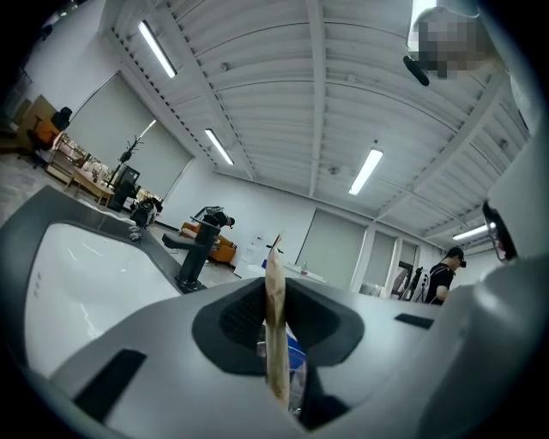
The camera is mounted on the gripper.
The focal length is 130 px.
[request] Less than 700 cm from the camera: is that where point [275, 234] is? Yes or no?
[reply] Yes.
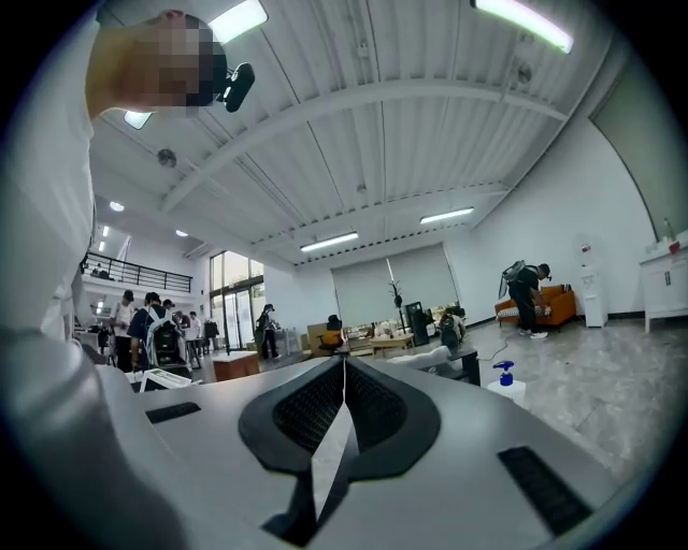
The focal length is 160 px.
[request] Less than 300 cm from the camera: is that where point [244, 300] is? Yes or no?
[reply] No.
